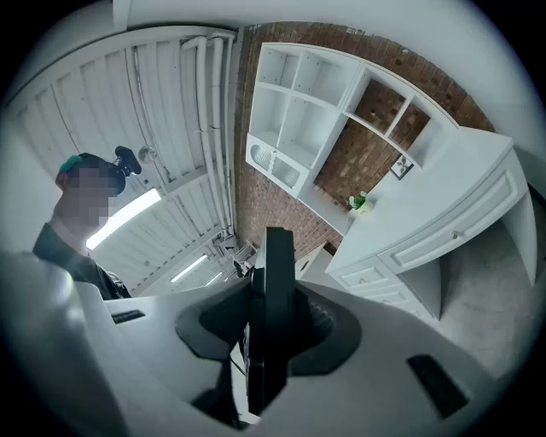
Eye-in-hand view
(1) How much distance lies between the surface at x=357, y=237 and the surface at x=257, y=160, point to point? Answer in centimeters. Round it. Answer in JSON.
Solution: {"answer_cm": 104}
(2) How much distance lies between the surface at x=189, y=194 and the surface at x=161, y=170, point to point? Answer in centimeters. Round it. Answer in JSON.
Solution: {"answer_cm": 79}
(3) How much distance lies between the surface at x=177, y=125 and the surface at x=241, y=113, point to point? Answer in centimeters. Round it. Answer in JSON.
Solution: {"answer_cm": 82}
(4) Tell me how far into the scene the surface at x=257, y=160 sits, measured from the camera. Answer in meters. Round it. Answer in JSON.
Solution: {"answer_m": 1.14}
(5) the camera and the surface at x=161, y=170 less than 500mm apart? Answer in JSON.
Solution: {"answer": false}
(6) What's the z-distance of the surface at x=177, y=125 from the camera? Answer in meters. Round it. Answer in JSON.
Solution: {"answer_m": 1.20}
